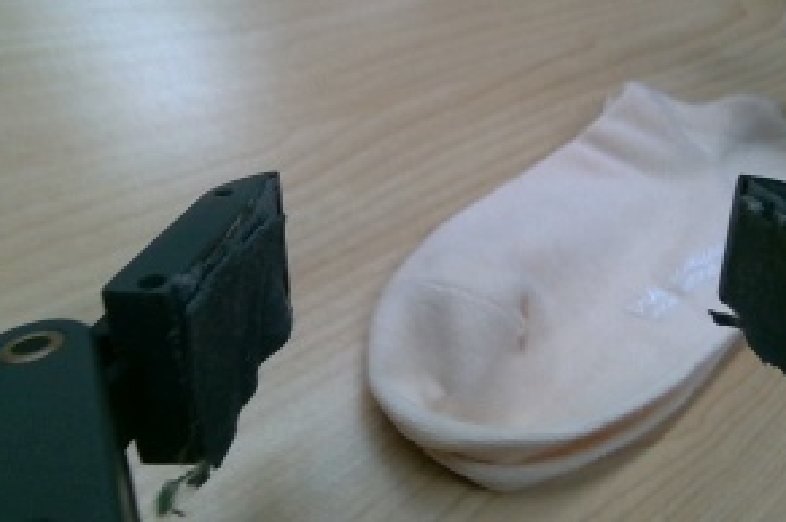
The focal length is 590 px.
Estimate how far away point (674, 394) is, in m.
0.151
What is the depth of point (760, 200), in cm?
9.0
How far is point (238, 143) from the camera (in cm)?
18.7
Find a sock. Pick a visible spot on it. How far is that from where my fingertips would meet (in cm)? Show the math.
Where the fingertips would meet: pixel (499, 209), depth ≈ 11.2 cm
Sock: pixel (547, 343), depth ≈ 15.6 cm
Ahead = object depth − fingertip depth = 15.6 − 11.2 = 4.4 cm
Right of the fingertips ≈ 1.7 cm
Down from the fingertips ≈ 3.6 cm
Straight-line distance = √(ahead² + right² + down²) = √(4.4² + 1.7² + 3.6²) = 5.9 cm
